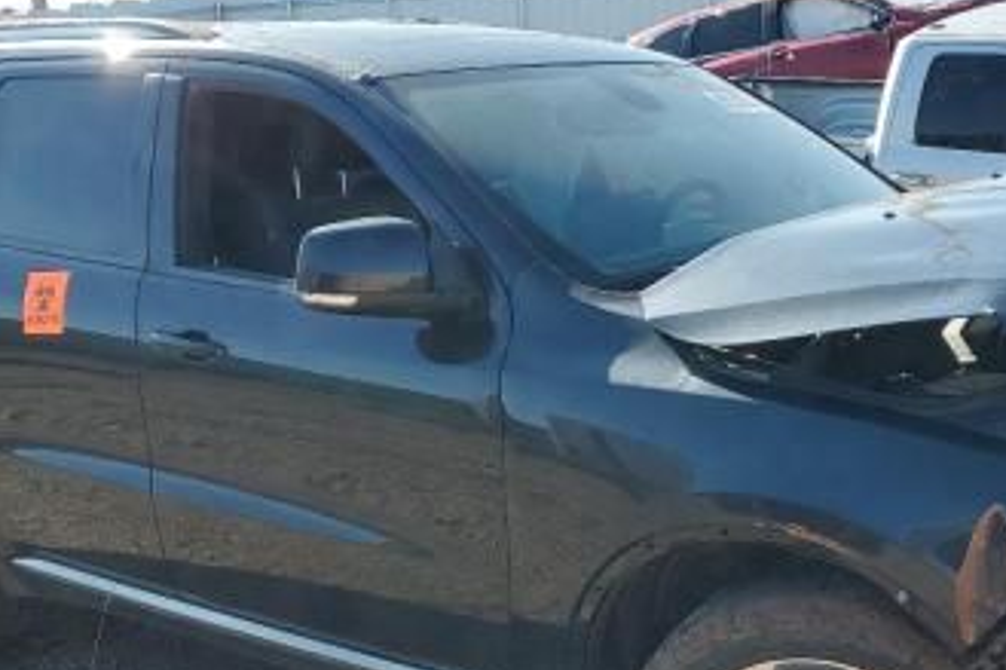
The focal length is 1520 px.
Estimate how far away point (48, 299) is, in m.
3.820
